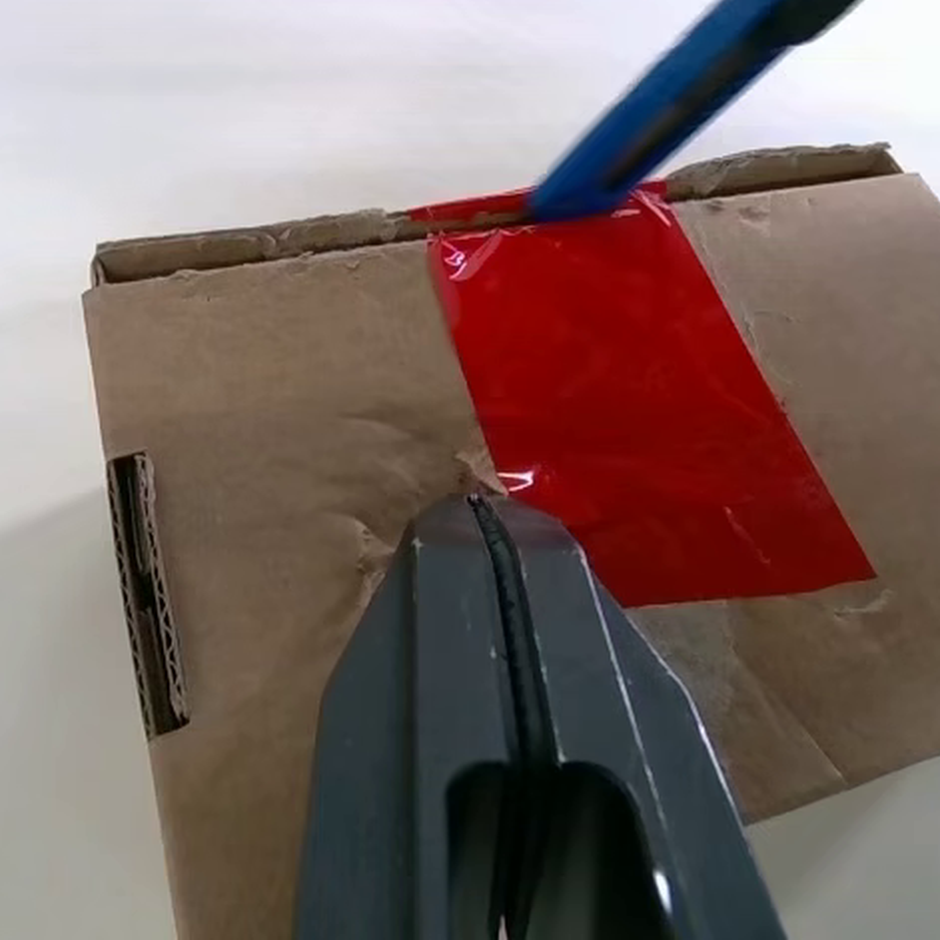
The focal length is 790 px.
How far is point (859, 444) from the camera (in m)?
0.119
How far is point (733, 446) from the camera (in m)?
0.117
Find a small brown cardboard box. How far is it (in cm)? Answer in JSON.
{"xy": [288, 416], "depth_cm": 10.9}
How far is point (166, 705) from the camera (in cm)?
9.2
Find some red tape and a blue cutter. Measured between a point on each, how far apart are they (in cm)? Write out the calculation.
Red tape: pixel (629, 412), depth ~ 11.7 cm
Blue cutter: pixel (759, 20), depth ~ 10.4 cm
Offset in the image plane ~ 5.4 cm
Depth offset = 11.7 - 10.4 = 1.3 cm
Total distance = sqrt(offset in the image plane**2 + depth offset**2) = sqrt(5.4**2 + 1.3**2) = 5.6 cm
